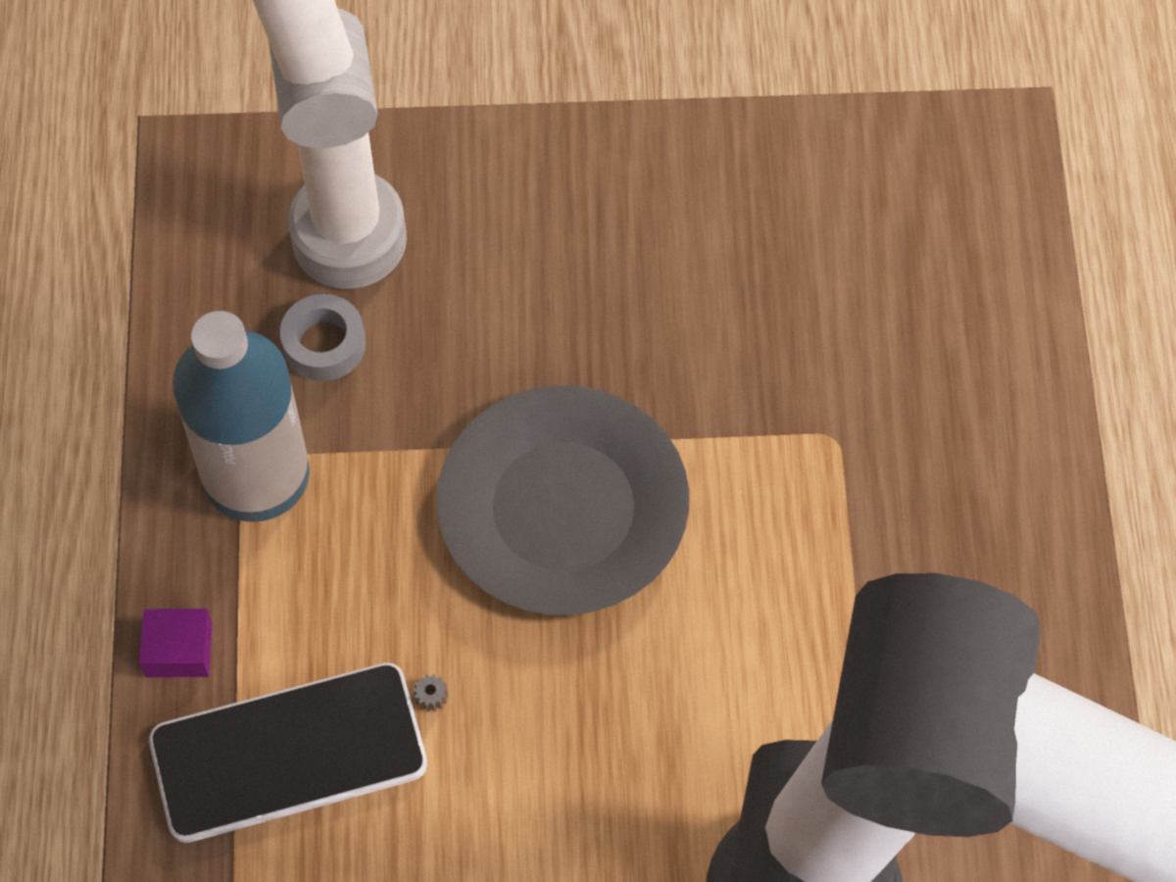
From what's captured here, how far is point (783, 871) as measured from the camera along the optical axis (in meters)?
1.361

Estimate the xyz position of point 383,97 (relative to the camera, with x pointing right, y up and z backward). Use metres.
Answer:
(-0.203, 0.342, -2.602)

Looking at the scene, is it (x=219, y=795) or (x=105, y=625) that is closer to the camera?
(x=219, y=795)

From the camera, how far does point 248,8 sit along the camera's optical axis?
8.694 ft

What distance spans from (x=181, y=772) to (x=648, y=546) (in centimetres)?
31.1

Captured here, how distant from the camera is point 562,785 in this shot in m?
1.540

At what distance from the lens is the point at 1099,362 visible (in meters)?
2.468

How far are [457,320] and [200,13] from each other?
1.075m

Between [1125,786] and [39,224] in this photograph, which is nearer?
[1125,786]

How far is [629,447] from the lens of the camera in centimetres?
162.7

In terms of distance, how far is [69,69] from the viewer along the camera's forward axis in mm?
2618

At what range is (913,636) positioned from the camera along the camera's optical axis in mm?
1159

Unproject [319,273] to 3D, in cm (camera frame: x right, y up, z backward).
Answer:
(-17.2, 10.7, -167.7)

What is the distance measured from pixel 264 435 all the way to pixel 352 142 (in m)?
0.188

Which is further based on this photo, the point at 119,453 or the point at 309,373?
the point at 119,453

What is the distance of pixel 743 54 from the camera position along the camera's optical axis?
103.27 inches

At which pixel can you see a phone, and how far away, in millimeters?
(286, 752), 1541 millimeters

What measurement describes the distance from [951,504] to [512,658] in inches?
11.41
